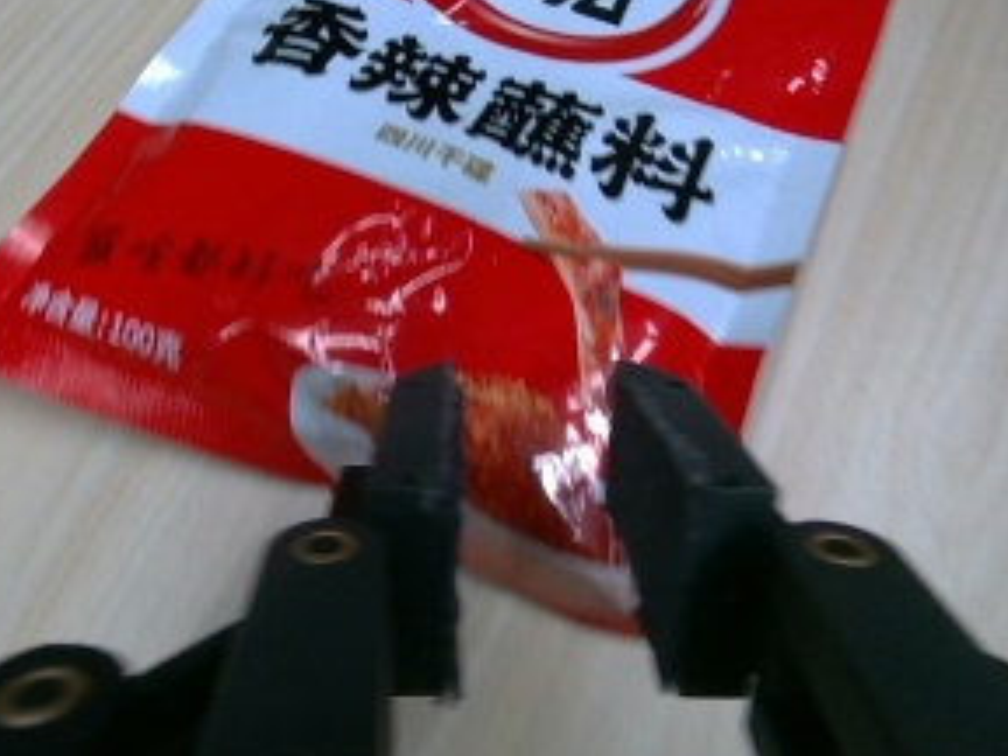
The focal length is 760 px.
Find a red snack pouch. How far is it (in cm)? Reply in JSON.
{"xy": [435, 159], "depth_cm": 16.2}
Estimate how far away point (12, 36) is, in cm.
19.3
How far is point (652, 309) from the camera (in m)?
0.151
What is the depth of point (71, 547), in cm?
15.0
